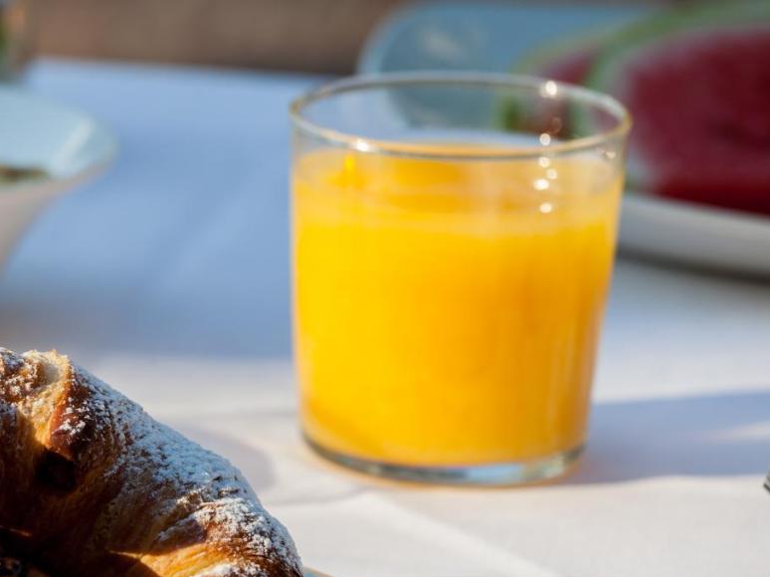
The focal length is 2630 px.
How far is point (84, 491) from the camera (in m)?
0.577
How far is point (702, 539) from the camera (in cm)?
69.8
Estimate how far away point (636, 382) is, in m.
0.830
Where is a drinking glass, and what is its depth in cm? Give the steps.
Pixel: (452, 272)
Edges: (437, 478), (468, 77)
Apparent span = √((468 - 437)² + (478 - 77)²) = 402 px
Actual span ≈ 11.1 cm
Distance from the camera = focal length × actual span / apparent span = 2630 × 11.1 / 402 = 72.6 cm
